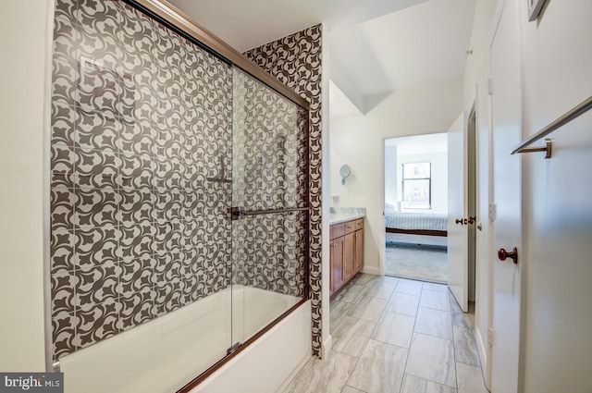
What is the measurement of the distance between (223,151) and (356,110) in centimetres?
227

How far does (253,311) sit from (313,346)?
545mm

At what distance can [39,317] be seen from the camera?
0.57 m

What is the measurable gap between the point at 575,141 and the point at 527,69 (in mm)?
477

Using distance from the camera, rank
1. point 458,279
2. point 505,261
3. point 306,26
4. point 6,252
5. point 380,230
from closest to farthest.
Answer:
point 6,252
point 505,261
point 306,26
point 458,279
point 380,230

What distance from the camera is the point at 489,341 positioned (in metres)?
1.44

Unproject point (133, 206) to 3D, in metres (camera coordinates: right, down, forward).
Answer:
(-1.09, 0.07, 1.67)

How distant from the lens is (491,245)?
1458mm

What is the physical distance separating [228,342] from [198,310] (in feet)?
2.32

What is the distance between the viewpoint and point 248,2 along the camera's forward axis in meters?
1.65

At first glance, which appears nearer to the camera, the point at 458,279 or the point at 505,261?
the point at 505,261

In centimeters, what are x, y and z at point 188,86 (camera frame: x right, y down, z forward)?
(-86, -88, 199)

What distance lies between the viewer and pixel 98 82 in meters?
1.47

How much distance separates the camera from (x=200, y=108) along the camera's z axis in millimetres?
2080

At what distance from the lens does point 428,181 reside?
770 centimetres

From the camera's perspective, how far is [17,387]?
0.56m

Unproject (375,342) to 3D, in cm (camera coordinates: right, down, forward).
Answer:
(63, 116, 197)

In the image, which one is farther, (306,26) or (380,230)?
(380,230)

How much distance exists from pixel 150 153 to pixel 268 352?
59.9 inches

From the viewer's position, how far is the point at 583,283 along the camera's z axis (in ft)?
1.89

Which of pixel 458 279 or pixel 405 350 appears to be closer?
pixel 405 350

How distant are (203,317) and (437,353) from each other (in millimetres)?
1772

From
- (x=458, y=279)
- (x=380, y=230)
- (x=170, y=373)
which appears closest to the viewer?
(x=170, y=373)
